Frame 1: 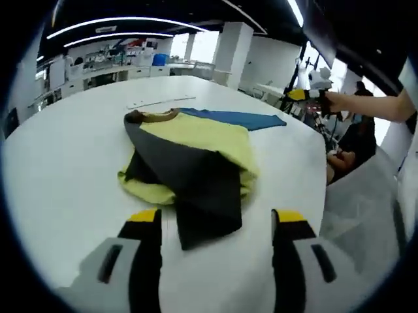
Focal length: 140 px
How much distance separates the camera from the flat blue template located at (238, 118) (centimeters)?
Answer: 44.8cm
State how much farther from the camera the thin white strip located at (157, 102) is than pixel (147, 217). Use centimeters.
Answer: 35.4cm
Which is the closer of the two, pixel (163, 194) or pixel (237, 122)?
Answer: pixel (163, 194)
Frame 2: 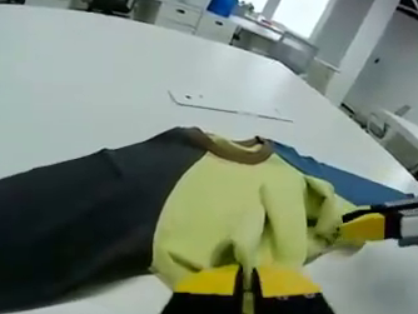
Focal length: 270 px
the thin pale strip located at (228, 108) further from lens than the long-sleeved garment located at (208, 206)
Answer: yes
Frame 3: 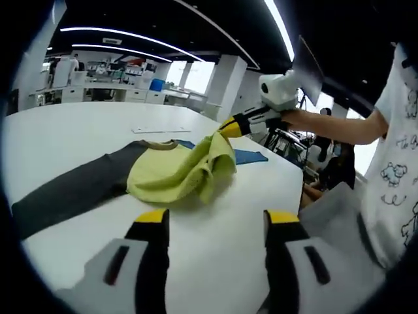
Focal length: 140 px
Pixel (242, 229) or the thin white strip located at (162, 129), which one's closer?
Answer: pixel (242, 229)
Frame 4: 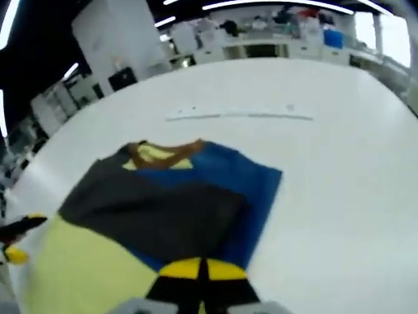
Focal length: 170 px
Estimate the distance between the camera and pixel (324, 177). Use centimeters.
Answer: 16.5cm
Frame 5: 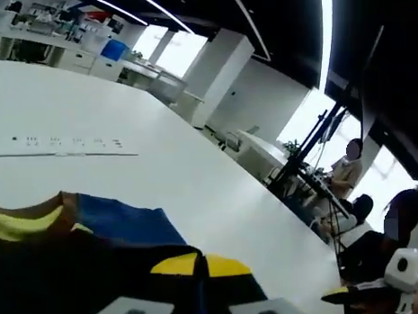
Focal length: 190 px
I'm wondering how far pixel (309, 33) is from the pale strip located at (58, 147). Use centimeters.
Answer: 373.8cm
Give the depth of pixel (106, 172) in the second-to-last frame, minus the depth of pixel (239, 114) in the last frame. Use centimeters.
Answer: -456.4cm
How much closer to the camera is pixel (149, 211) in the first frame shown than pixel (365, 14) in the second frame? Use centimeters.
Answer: 328.1cm
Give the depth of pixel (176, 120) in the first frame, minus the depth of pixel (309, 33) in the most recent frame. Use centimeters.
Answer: -213.2cm
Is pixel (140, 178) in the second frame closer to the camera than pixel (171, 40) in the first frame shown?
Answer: yes
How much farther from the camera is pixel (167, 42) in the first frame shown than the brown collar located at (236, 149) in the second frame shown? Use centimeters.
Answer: 475.0cm
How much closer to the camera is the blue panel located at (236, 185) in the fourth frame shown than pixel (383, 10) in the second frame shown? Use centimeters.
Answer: 321.3cm
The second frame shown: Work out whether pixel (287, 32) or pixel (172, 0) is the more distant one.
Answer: pixel (287, 32)
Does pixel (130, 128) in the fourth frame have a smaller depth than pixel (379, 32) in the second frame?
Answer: yes
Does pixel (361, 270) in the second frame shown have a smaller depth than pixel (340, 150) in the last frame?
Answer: yes
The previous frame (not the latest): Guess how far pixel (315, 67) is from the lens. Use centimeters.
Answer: 50.2cm
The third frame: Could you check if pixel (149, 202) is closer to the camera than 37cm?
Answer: yes
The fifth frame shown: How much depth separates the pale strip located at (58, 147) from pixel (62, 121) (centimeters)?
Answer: 5.5cm
